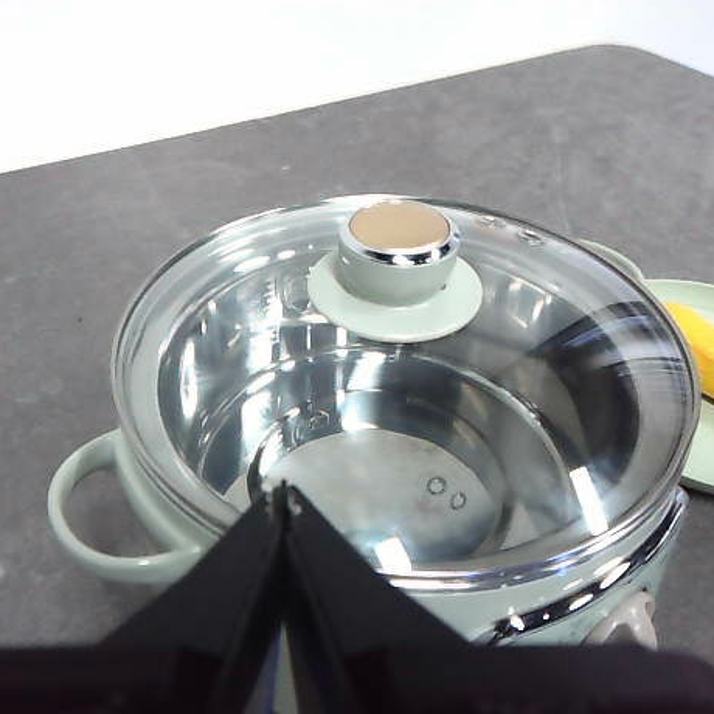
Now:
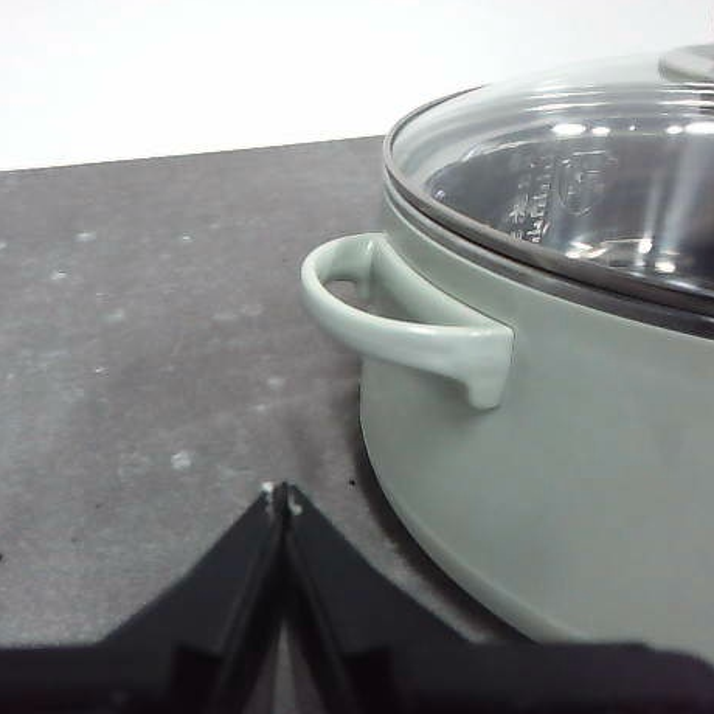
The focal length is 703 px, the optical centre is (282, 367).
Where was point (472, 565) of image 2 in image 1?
hidden
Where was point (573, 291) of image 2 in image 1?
hidden
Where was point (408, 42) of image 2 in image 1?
[181, 47]
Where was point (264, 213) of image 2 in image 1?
[58, 258]
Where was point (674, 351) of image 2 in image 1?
hidden
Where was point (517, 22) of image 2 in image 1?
[282, 18]
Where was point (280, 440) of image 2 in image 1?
[82, 534]
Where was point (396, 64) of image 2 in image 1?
[172, 69]
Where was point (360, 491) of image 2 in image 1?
hidden
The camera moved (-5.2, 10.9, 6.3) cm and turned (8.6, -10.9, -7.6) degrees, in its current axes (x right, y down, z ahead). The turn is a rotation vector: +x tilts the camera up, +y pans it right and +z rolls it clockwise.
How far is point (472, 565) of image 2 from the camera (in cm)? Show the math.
In image 1: hidden, so can't triangulate
Depth by eye ≈ 22.2 cm
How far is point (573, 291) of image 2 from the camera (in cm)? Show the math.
In image 1: hidden, so can't triangulate
Depth by eye ≈ 16.2 cm
